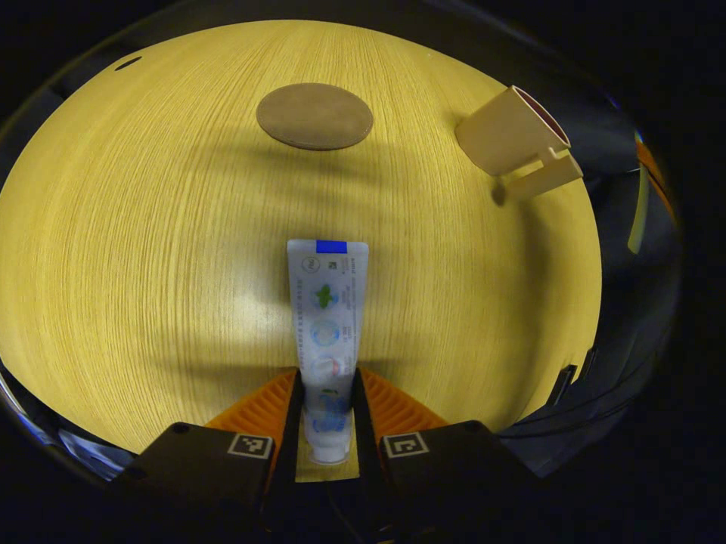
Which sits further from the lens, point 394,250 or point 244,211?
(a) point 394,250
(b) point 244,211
(a)
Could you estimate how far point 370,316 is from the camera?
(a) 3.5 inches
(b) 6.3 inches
(b)
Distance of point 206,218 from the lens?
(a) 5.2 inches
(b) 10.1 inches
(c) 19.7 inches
(a)
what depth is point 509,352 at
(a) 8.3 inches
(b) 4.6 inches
(a)
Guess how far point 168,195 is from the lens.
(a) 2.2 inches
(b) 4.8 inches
(b)
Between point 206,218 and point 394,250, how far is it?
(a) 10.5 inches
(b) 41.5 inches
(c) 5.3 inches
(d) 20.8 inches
(c)
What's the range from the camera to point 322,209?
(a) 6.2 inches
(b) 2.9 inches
(a)
